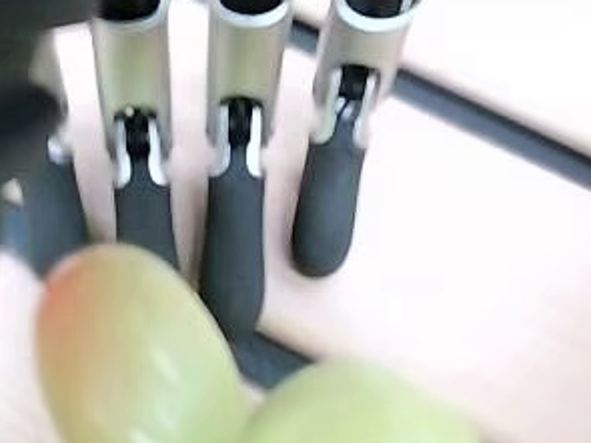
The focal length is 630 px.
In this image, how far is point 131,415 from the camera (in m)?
0.09

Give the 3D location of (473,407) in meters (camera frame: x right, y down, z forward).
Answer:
(0.037, 0.039, 0.139)

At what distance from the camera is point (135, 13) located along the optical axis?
117mm

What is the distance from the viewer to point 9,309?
0.12 m

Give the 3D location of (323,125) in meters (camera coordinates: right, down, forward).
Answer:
(0.005, -0.020, 0.140)

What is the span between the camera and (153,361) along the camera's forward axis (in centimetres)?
8.9

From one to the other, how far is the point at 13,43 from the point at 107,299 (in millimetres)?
50

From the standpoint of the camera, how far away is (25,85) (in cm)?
5.3

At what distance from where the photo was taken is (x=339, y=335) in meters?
0.14

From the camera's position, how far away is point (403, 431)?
0.09 metres

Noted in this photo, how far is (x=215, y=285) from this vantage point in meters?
0.13

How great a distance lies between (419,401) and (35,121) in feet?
0.23

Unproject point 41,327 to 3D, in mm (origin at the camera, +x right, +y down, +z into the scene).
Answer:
(-40, 17, 94)

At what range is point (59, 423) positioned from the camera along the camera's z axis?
0.293ft
